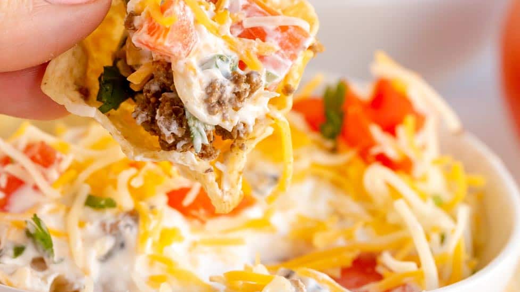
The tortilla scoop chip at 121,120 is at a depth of 12.0 inches.
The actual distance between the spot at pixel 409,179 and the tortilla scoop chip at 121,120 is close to 2.6 inches.
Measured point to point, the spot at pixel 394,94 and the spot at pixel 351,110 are 0.4 inches apart.
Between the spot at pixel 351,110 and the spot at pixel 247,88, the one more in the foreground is the spot at pixel 247,88.
